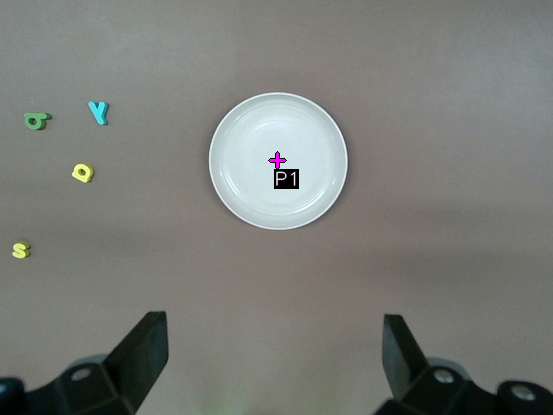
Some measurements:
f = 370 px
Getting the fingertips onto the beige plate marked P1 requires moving 2.2 centimeters to the left, 5.6 centimeters up and 39.3 centimeters forward.
